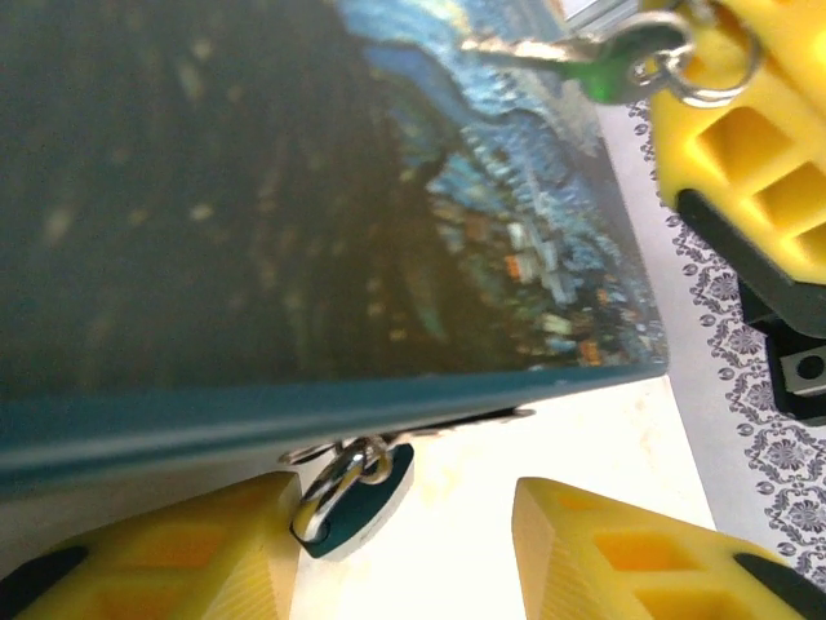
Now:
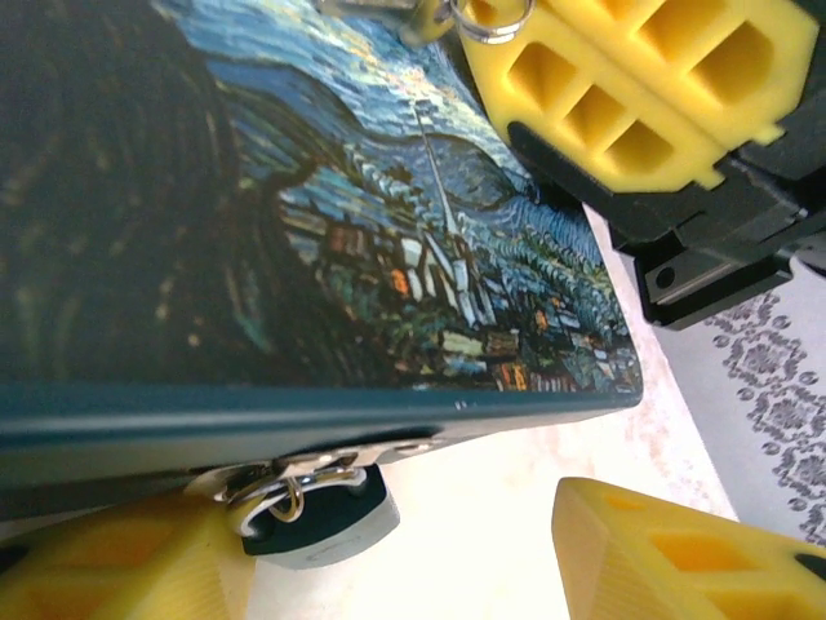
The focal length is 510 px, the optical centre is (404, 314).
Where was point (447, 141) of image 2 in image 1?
moved
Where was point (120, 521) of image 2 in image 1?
on the gripper
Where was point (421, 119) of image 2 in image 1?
moved
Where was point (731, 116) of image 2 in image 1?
out of view
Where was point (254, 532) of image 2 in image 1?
on the gripper
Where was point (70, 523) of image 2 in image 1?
on the gripper
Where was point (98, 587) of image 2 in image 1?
on the gripper
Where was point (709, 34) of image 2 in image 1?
out of view
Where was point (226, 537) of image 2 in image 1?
on the gripper
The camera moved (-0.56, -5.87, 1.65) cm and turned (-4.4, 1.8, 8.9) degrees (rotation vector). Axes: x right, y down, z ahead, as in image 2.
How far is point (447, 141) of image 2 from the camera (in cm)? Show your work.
In image 1: it moved, so can't triangulate
Depth: about 8.4 cm
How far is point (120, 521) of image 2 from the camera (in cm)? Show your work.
In image 1: it moves with the camera, so can't triangulate
Depth: about 7.2 cm
